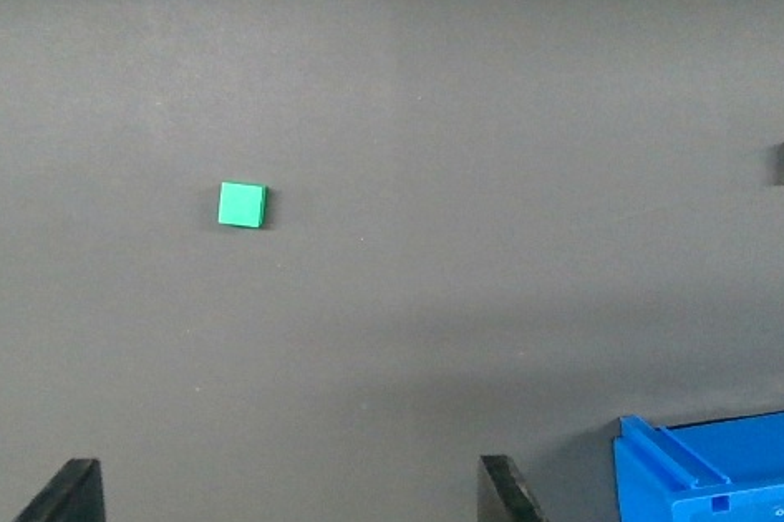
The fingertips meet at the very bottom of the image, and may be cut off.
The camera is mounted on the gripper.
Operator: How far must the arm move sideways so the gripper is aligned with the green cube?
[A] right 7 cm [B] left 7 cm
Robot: [B]
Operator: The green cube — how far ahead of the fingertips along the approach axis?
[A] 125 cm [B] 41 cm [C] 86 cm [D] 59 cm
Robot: [B]
